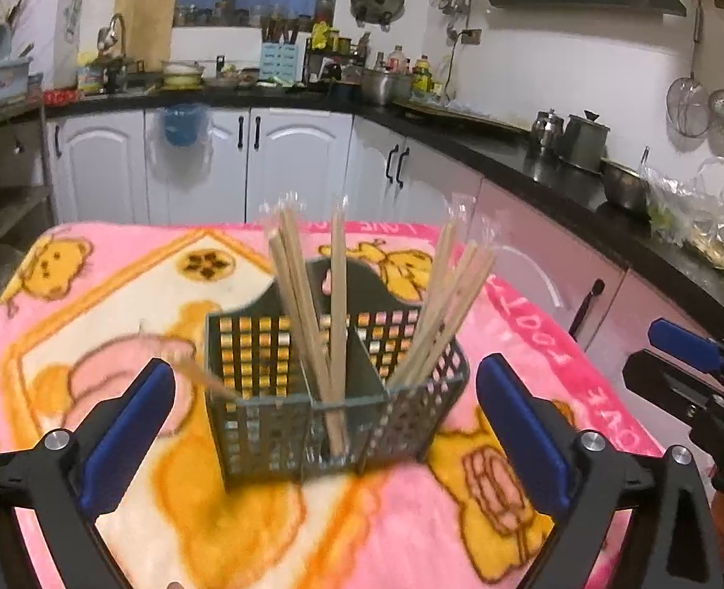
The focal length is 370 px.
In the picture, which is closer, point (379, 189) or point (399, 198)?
point (399, 198)

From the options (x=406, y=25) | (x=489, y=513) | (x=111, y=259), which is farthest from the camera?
(x=406, y=25)

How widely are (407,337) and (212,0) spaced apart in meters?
2.010

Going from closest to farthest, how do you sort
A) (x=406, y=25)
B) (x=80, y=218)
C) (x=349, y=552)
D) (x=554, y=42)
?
(x=349, y=552) < (x=554, y=42) < (x=80, y=218) < (x=406, y=25)

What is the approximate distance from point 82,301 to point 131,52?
5.258ft

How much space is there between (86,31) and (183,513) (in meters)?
2.080

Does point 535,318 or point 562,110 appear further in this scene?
point 562,110

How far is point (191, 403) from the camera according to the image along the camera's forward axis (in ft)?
1.025

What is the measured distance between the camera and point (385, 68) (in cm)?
143.8

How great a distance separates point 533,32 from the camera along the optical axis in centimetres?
106.3

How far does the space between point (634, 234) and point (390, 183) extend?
829 millimetres

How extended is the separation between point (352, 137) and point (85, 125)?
1075 mm

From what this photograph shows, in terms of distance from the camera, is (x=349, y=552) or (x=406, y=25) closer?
(x=349, y=552)

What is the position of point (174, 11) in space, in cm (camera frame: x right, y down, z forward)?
(-90.0, -140.1, 127.6)

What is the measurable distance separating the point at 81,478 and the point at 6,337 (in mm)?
435

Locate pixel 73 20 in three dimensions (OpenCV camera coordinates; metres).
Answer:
(-1.344, -1.290, 0.986)

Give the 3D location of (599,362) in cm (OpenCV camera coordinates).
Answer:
(37.7, 11.4, 49.5)

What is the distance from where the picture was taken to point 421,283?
1.834 ft

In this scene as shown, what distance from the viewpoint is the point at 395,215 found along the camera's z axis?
3.735 feet

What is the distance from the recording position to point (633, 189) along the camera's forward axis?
0.504 metres

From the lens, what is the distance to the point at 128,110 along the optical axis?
104.4 cm

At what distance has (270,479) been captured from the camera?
0.265 metres

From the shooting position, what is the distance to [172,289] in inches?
17.54
